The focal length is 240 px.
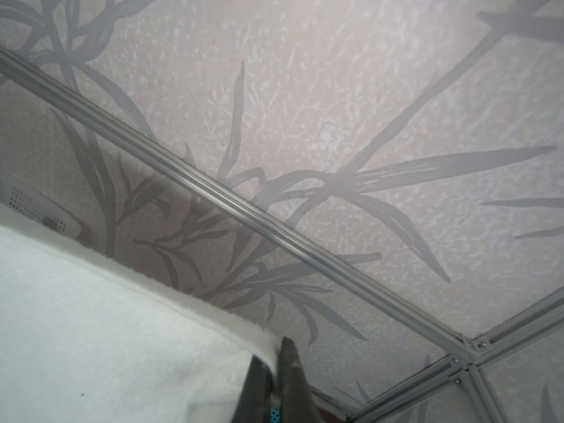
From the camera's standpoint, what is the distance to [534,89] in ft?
1.062

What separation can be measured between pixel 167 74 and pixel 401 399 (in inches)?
32.62

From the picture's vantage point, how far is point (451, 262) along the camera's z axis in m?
0.448

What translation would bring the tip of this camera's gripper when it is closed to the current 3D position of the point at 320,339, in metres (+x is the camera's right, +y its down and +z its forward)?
(0.100, 0.251, 0.508)

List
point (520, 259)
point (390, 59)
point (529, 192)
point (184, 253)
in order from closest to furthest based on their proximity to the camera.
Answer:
point (390, 59) < point (529, 192) < point (520, 259) < point (184, 253)

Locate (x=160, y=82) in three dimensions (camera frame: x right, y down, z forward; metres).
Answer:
(-0.213, -0.212, 0.411)

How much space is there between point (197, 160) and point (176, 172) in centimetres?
4.6

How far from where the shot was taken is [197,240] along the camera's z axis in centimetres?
54.7

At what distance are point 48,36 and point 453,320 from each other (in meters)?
0.922

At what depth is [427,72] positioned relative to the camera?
33.7 centimetres

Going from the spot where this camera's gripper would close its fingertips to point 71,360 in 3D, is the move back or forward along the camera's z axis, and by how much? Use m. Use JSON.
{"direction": "forward", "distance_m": 0.035}

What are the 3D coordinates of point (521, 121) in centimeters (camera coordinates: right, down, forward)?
(32.6, -11.5, 34.1)

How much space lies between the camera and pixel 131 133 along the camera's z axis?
0.453 metres

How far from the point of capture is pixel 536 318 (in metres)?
0.440

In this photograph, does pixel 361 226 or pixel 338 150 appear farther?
pixel 361 226

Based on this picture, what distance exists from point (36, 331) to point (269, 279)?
0.451 metres

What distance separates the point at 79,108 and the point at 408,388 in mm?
906

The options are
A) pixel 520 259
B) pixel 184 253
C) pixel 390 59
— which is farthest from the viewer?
pixel 184 253

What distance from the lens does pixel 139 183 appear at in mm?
509

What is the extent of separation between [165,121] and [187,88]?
0.248ft

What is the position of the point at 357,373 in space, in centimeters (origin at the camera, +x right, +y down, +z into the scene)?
(19.4, 39.6, 62.7)

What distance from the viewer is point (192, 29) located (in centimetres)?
36.7

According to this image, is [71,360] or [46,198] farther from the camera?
[46,198]

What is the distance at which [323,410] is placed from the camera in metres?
0.655

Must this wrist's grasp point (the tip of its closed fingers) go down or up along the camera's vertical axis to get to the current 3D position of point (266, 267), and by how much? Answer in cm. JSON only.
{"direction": "down", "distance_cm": 6.9}

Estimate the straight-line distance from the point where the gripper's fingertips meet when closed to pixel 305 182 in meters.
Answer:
0.362

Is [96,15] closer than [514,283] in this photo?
Yes
